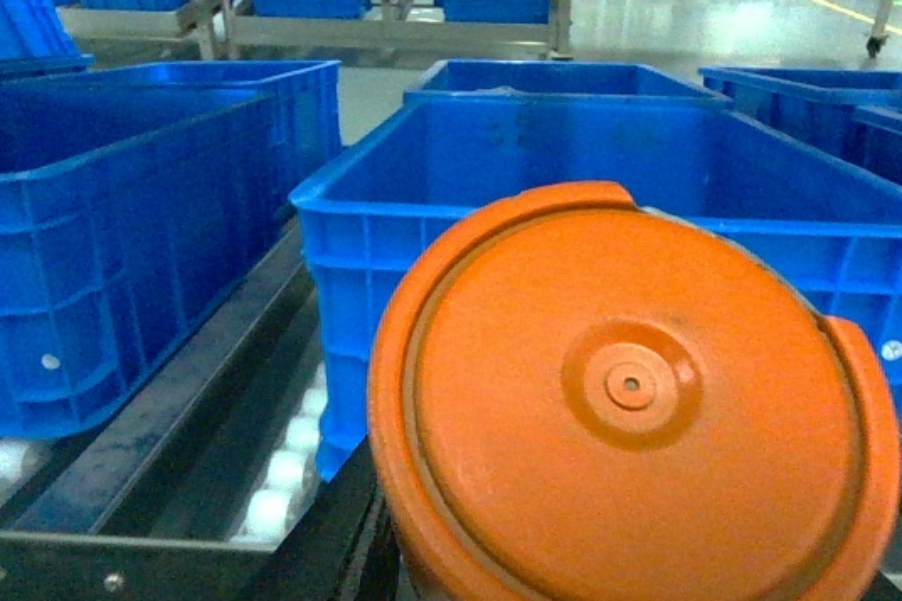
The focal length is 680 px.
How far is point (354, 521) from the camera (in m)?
0.068
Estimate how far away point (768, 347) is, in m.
0.065
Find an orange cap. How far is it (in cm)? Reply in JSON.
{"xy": [636, 455], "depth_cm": 6.2}
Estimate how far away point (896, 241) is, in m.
0.304
